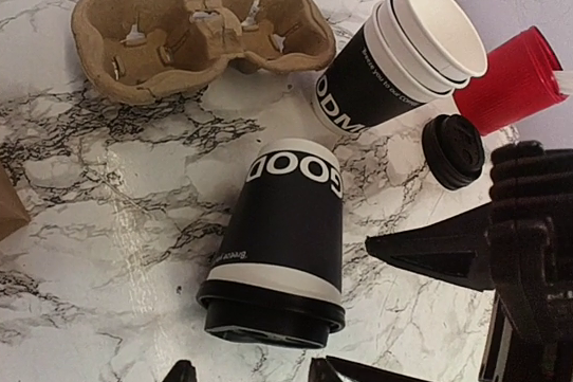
(1) Treating the image as a 2D array with row 0 at the bottom, is the brown cardboard cup carrier in a lower-numbered row than the loose black lid?
A. yes
B. no
Solution: B.
(2) Would an arrow drawn from the gripper pointing toward the loose black lid aim to the left or right?
A. left
B. right
Solution: B.
(3) Moving rightward in the image from the brown cardboard cup carrier, is the gripper heading toward or away from the loose black lid?
A. away from
B. toward
Solution: B.
